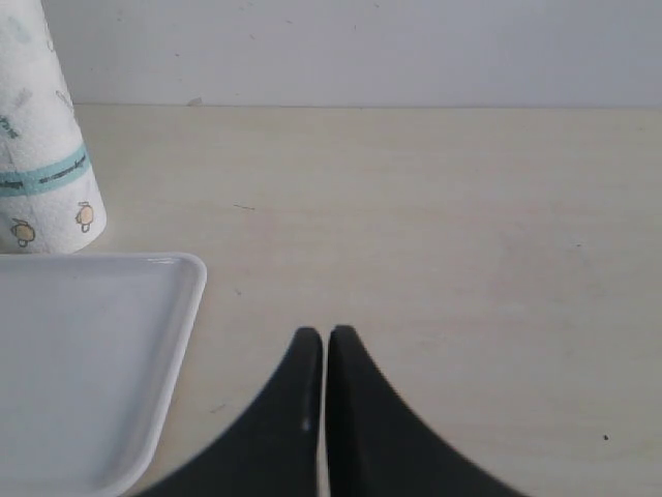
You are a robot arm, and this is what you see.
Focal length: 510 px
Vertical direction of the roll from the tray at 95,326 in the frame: up
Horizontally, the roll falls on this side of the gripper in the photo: left
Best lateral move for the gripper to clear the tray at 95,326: right.
